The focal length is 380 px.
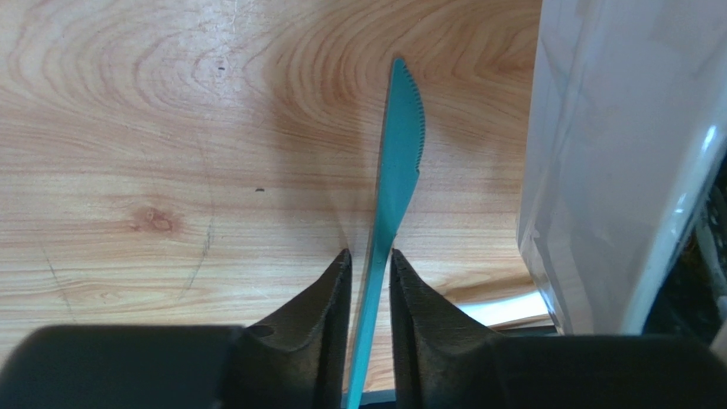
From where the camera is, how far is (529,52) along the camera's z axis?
0.382 ft

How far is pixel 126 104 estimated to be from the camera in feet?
0.367

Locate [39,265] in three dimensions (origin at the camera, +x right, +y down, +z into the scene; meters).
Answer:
(-0.116, 0.022, 0.138)

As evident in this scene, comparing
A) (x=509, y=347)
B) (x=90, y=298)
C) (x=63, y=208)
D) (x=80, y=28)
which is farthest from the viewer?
(x=90, y=298)

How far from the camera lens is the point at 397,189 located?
138mm

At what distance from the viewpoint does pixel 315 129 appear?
0.401 feet

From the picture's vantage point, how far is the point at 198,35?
10.4 centimetres

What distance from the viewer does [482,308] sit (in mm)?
171

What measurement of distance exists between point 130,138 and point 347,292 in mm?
81

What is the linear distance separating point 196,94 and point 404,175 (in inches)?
2.77

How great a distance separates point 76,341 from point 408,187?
11.4cm

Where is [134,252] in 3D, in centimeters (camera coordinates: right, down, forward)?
(-8.3, 1.7, 14.0)

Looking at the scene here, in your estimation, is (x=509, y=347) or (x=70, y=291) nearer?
(x=509, y=347)

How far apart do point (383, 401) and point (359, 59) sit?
185 mm

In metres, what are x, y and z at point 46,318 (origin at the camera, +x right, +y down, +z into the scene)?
(-0.125, 0.045, 0.152)

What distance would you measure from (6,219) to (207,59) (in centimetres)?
8.9

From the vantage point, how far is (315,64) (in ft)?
0.367

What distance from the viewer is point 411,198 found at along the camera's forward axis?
0.464ft

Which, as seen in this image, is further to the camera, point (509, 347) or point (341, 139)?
point (341, 139)

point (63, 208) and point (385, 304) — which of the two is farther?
point (385, 304)

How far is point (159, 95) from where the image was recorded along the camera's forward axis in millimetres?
111

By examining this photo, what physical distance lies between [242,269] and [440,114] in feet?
0.309

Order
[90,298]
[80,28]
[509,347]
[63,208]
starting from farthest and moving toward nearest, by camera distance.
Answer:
1. [90,298]
2. [63,208]
3. [80,28]
4. [509,347]
